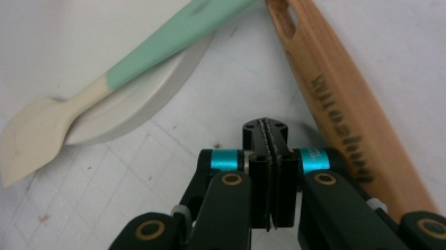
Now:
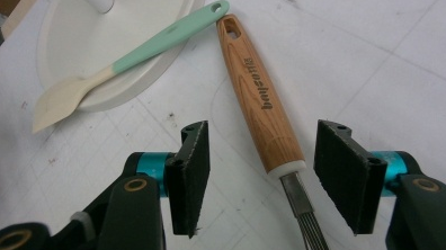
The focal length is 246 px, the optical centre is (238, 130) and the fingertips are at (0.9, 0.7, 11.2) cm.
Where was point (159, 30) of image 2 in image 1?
[175, 11]
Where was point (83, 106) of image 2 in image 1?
[74, 141]
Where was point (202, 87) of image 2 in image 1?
[262, 98]
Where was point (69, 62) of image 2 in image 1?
[33, 73]
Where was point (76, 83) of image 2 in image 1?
[53, 109]
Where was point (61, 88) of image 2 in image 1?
[31, 117]
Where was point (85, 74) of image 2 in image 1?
[63, 93]
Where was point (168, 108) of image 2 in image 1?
[209, 135]
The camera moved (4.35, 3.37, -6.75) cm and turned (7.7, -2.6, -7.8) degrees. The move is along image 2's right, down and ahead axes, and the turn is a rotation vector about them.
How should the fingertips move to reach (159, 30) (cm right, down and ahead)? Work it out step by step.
In image 1: (175, 11)
Lens distortion: small
With the camera's turn undone = (175, 11) rotated by (-7.7, 2.6, 7.8) degrees = (203, 44)
Disparity in x = 203 - 159 = 44 px
Pixels from centre = 203 - 238 = -35 px
Depth = (focal length × move right - pixels from centre × move ahead) / disparity = (246 × 4.35 - (-35) × (-6.75)) / 44 = (1070.1 - 236.25) / 44 = 833.85 / 44 = 19.0 cm
Right of the camera = (x - centre x) × depth / focal length = (159 - 238) × 19.0 / 246 = -6.1 cm
Down from the camera = (y - centre y) × depth / focal length = (30 - 130) × 19.0 / 246 = -7.7 cm
Offset = (right, down, depth) - fingertips = (-6.1, -7.7, 19.0) - (0.9, 0.7, 11.2) = (-7.0, -8.4, 7.8) cm
Between the fingers? no
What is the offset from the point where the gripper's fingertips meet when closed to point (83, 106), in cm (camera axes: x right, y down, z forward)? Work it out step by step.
In image 1: (74, 141)
Lens distortion: small
With the camera's turn undone = (74, 141) rotated by (-7.7, 2.6, 7.8) degrees = (86, 152)
Disparity in y = 152 - 106 = 46 px
Pixels from centre = 152 - 130 = 22 px
Depth = (focal length × move down - pixels from centre × move ahead) / disparity = (246 × 3.37 - 22 × (-6.75)) / 46 = (829.02 - (-148.5)) / 46 = 977.52 / 46 = 21.3 cm
Right of the camera = (x - centre x) × depth / focal length = (83 - 238) × 21.3 / 246 = -13.4 cm
Down from the camera = (y - centre y) × depth / focal length = (106 - 130) × 21.3 / 246 = -2.1 cm
Offset = (right, down, depth) - fingertips = (-13.4, -2.1, 21.3) - (0.9, 0.7, 11.2) = (-14.3, -2.8, 10.1) cm
Between the fingers? no
